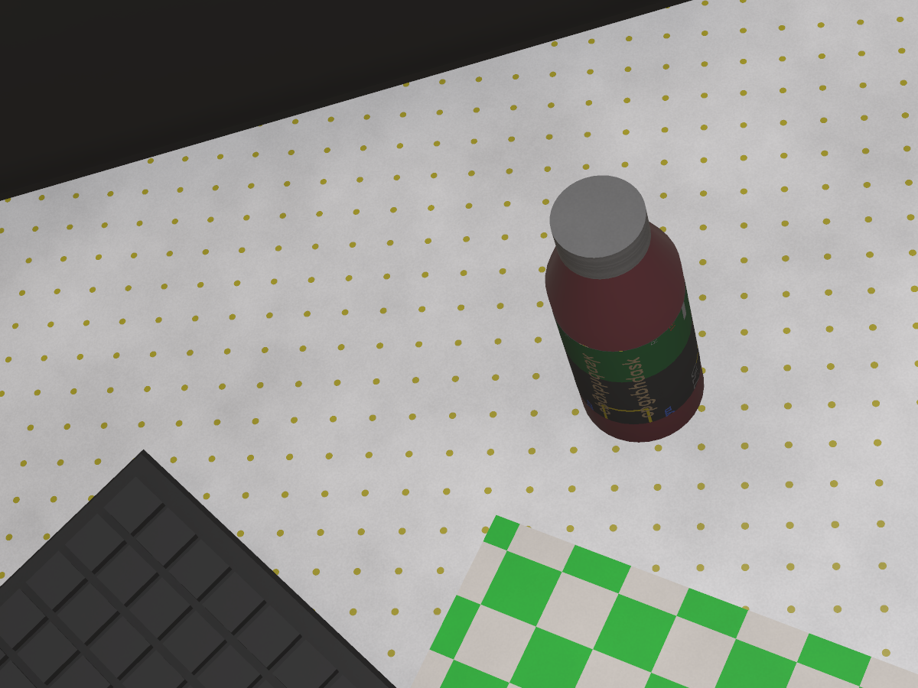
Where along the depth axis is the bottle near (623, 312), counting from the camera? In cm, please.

Its depth is about 58.7 cm.

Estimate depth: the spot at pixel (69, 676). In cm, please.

The spot at pixel (69, 676) sits about 64.5 cm away.

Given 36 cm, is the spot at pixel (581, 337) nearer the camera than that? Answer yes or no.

No

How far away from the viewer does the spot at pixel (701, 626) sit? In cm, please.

I'd estimate 62.5 cm.

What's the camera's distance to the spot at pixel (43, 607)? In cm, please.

I'd estimate 66.3 cm.

